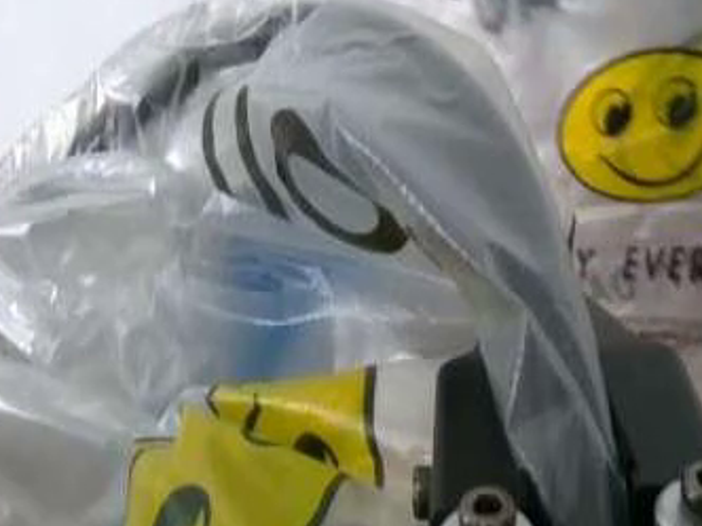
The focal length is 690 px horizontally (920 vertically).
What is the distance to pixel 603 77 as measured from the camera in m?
0.353

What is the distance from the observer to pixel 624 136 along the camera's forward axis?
0.350m

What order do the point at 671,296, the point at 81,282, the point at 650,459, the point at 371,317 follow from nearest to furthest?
1. the point at 650,459
2. the point at 371,317
3. the point at 81,282
4. the point at 671,296

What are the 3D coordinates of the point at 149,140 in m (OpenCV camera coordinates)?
(-0.046, -0.021, 0.174)

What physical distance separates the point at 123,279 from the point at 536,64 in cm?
27.0

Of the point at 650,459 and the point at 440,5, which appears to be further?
the point at 440,5

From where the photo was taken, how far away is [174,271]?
0.546ft

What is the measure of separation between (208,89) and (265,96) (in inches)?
1.22

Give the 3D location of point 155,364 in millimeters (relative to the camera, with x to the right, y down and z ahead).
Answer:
(-44, 18, 167)

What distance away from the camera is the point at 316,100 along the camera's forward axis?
0.403 feet

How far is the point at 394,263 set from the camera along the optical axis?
133 millimetres

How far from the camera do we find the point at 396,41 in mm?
123

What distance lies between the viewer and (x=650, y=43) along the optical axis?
33.2 cm

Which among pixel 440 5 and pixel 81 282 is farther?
pixel 440 5

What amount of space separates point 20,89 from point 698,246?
684 millimetres

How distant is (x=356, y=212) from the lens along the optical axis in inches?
5.12

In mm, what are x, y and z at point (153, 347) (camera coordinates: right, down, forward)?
(-44, 15, 168)

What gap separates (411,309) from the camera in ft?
0.439

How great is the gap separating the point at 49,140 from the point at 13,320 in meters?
0.036

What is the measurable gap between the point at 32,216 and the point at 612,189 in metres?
0.281

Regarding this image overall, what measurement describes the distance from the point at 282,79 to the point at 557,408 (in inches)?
2.71

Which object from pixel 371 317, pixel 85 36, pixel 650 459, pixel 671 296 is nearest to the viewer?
pixel 650 459

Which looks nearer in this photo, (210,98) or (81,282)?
(210,98)
